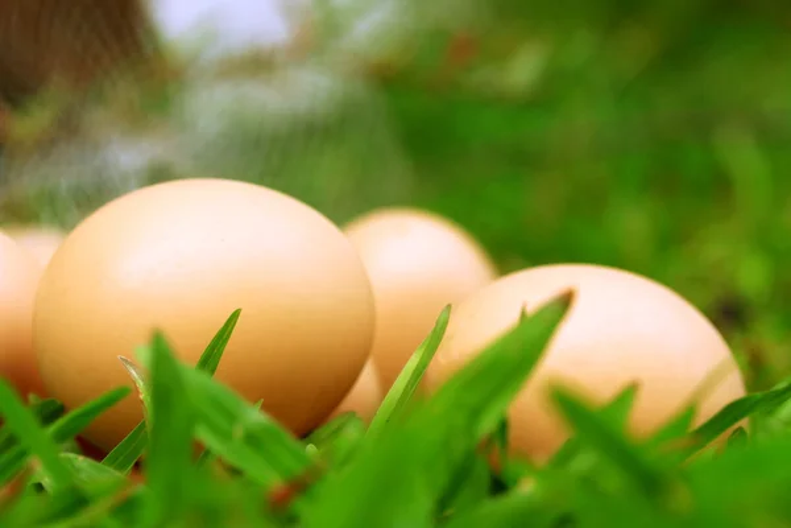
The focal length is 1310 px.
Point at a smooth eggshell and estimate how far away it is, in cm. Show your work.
Position in the image: (198, 292)
Edge pixels: (37, 297), (372, 300)
Size in pixels = sqrt((372 - 37)**2 + (300 - 297)**2) = 335 px
Physical size ~ 5.8 cm
Distance = focal length * physical size / size in pixels = 1310 * 5.8 / 335 = 22.7 cm
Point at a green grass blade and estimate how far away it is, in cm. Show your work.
Position in the image: (168, 434)
Edge pixels: (160, 333), (169, 520)
Size in pixels = sqrt((169 - 160)**2 + (520 - 333)**2) = 187 px
Physical size ~ 2.3 cm
Distance = focal length * physical size / size in pixels = 1310 * 2.3 / 187 = 16.1 cm
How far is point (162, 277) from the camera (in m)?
0.222
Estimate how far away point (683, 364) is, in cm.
22.6
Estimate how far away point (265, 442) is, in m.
0.174
